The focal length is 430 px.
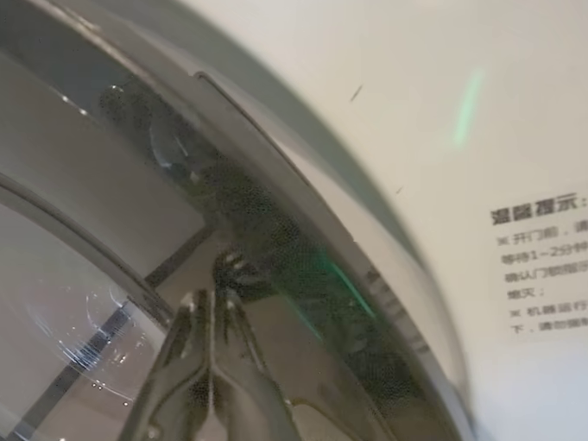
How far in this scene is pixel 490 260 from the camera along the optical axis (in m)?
0.114

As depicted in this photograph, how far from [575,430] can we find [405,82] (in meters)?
0.123

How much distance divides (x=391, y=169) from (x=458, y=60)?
0.026 m

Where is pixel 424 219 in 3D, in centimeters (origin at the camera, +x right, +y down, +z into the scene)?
(3.1, 0.0, 11.0)

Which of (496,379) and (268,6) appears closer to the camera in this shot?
(268,6)

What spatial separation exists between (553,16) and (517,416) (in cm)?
11.4

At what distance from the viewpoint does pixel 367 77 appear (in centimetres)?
9.5

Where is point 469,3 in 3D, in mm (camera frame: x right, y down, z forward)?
(32, -40, 86)

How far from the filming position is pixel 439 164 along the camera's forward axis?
10.3cm

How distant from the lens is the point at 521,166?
102 millimetres

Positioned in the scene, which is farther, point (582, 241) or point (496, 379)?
point (496, 379)

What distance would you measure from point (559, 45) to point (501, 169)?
1.02 inches

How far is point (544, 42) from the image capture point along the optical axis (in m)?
0.089

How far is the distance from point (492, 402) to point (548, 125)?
86 mm

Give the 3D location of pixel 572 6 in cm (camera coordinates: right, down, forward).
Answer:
(4.9, -3.8, 8.5)

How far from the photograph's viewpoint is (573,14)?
86 mm

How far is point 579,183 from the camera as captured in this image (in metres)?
0.103

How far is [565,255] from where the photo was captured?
0.367 feet

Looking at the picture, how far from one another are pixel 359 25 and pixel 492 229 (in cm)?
5.7

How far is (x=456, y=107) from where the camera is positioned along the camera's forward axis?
0.096 meters

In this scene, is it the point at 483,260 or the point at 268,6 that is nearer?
the point at 268,6
